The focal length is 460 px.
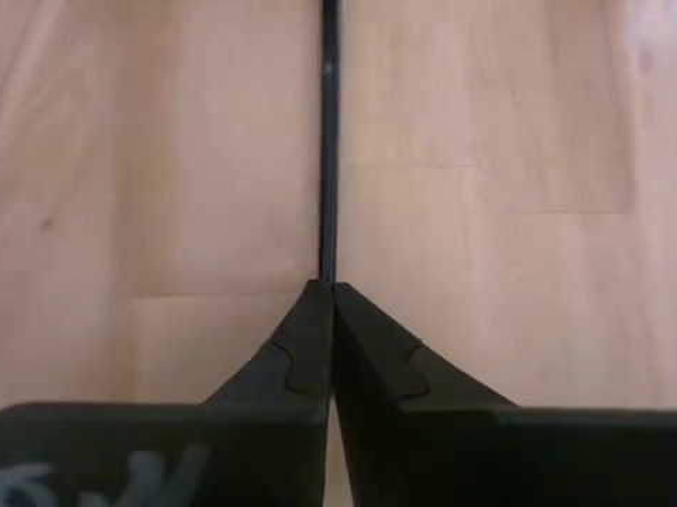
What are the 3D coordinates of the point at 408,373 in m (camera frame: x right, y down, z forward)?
(0.010, 0.017, 0.066)

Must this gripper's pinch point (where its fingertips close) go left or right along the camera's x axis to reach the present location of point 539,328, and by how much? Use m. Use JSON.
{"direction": "right", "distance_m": 0.052}

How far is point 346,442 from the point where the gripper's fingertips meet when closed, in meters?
0.029

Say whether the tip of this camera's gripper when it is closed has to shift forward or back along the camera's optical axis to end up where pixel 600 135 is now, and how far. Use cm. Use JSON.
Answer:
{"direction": "forward", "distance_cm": 2.3}

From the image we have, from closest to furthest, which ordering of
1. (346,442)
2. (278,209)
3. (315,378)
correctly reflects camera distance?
1. (315,378)
2. (346,442)
3. (278,209)

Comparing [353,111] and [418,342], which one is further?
[353,111]

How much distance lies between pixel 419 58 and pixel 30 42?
100mm

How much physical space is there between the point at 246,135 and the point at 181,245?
3.2 cm

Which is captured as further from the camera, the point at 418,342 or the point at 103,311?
the point at 103,311

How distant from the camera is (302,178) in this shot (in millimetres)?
115

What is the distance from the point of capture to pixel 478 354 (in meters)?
0.118

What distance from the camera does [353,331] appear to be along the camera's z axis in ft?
0.262

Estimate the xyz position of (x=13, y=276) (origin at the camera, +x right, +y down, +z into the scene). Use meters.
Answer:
(-0.076, 0.005, 0.099)

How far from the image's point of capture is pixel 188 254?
107mm

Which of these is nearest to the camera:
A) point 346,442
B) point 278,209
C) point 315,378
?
point 315,378

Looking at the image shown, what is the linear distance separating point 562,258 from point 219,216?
0.090 m

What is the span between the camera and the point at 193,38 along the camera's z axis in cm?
11.4

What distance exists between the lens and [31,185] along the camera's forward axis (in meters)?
0.102

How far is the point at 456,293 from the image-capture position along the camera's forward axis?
0.119 meters

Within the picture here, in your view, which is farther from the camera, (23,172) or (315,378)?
(23,172)

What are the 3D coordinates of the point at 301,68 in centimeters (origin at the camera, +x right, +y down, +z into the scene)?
(-1.0, -4.8, 11.8)

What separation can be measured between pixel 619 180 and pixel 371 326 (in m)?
0.092

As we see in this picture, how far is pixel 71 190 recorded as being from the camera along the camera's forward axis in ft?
0.340

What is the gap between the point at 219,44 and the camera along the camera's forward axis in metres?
0.115

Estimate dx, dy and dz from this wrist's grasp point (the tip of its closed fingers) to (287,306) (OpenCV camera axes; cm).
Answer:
(-1.2, -0.6, 0.1)

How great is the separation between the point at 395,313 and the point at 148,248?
0.205 feet

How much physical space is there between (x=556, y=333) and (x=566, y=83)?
0.069 meters
